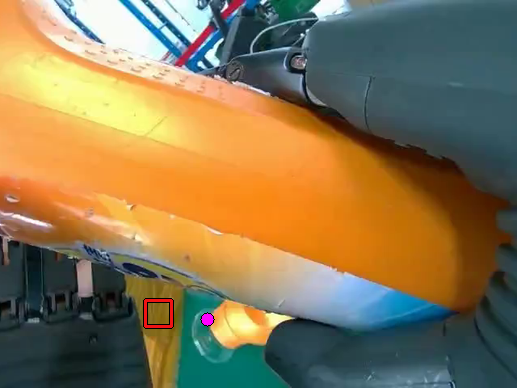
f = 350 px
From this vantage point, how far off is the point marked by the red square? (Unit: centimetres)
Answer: 51.6
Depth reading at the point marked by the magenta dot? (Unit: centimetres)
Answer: 38.2
